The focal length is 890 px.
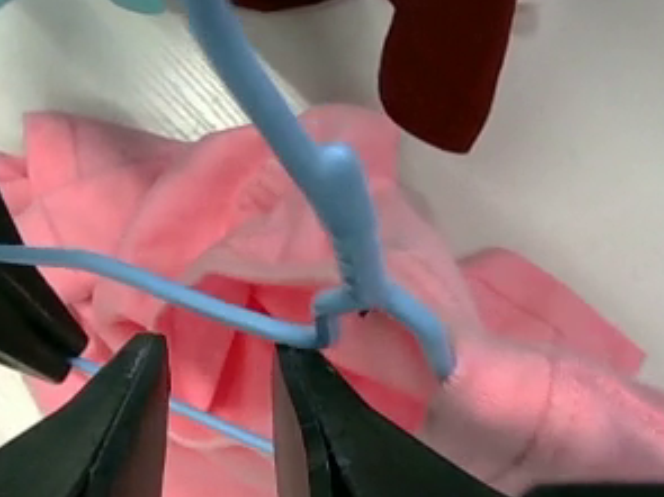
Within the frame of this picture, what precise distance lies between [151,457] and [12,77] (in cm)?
36.4

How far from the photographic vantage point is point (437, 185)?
0.46 metres

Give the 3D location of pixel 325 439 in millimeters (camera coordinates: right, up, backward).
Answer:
(-1, -21, -97)

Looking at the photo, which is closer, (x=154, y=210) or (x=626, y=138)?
(x=154, y=210)

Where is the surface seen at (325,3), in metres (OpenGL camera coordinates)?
(-0.004, 0.132, -0.477)

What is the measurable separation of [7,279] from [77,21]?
281 mm

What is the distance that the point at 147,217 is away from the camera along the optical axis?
15.62 inches

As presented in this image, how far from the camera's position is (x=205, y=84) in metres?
0.46

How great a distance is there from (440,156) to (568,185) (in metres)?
0.07

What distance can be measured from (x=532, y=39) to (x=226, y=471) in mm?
278

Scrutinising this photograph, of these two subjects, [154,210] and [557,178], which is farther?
[557,178]

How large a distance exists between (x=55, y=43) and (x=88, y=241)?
0.382 feet

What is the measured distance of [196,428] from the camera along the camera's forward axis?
0.38 metres

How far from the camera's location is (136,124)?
45.0cm

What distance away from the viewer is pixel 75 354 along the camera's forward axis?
0.805ft

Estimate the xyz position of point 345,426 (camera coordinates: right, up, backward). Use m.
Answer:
(0.001, -0.020, -0.100)

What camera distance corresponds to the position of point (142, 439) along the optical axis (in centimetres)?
11.8

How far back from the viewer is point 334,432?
0.324 feet

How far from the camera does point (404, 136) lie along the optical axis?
0.47 metres

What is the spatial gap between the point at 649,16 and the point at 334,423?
0.46 metres
